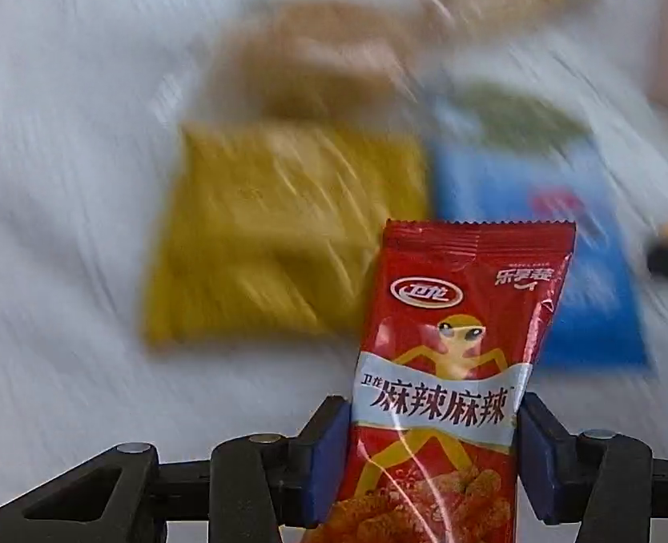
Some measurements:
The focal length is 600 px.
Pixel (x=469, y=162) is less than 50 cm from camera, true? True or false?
true

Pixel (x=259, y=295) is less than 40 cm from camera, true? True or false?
true

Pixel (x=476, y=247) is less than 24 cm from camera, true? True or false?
true

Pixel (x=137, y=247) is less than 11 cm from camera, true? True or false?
false

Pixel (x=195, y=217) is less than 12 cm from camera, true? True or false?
false

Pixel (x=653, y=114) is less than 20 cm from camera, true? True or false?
false

